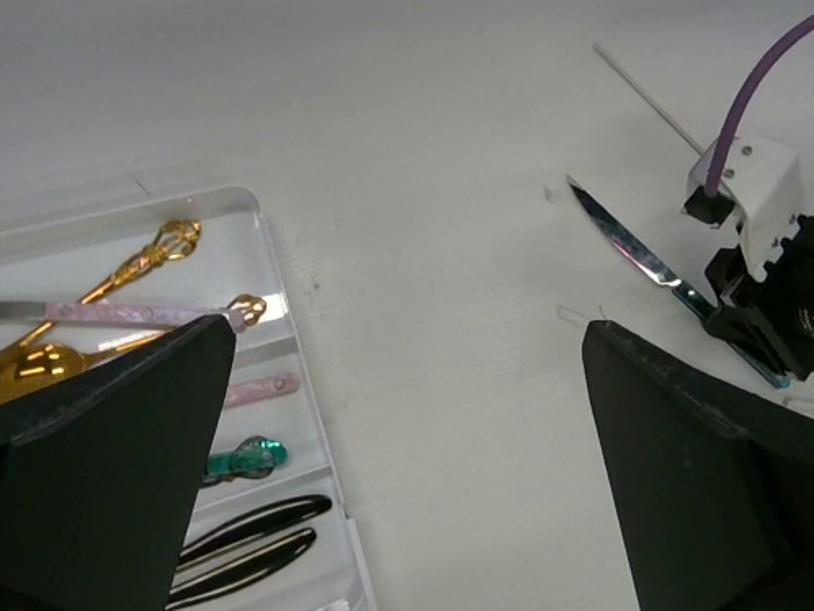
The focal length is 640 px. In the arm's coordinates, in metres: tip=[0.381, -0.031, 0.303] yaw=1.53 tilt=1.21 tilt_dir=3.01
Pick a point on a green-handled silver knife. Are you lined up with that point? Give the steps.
Green-handled silver knife: at (621, 239)
Where the gripper would land if lowered vertically: (319, 418)
Error right in the picture ≈ 0.223 m
Error up in the picture ≈ 0.141 m
Picture right, in the arm's axes = (cos(yaw), sin(yaw)) = (cos(1.53), sin(1.53)) = (0.041, 0.999)
Picture up, in the arm's axes = (-sin(yaw), cos(yaw)) = (-0.999, 0.041)
Move = error right × picture right + error up × picture up = 0.223 × (0.041, 0.999) + 0.141 × (-0.999, 0.041) = (-0.132, 0.229) m
Target = tip + move = (0.381, -0.031) + (-0.132, 0.229) = (0.249, 0.198) m
Length of the move = √((-0.132)² + 0.229²) = 0.264 m
Lined up (within 0.02 m)? 0.264 ≥ 0.02, so no
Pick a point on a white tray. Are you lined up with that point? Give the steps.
White tray: at (54, 257)
Where the gripper would land if lowered vertically: (319, 418)
Error right in the picture ≈ -0.172 m
Error up in the picture ≈ 0.093 m
Picture right, in the arm's axes = (cos(yaw), sin(yaw)) = (cos(1.53), sin(1.53)) = (0.041, 0.999)
Picture up, in the arm's axes = (-sin(yaw), cos(yaw)) = (-0.999, 0.041)
Move = error right × picture right + error up × picture up = -0.172 × (0.041, 0.999) + 0.093 × (-0.999, 0.041) = (-0.100, -0.168) m
Target = tip + move = (0.381, -0.031) + (-0.100, -0.168) = (0.281, -0.199) m
Length of the move = √((-0.100)² + (-0.168)²) = 0.196 m
Lined up (within 0.02 m)? 0.196 ≥ 0.02, so no
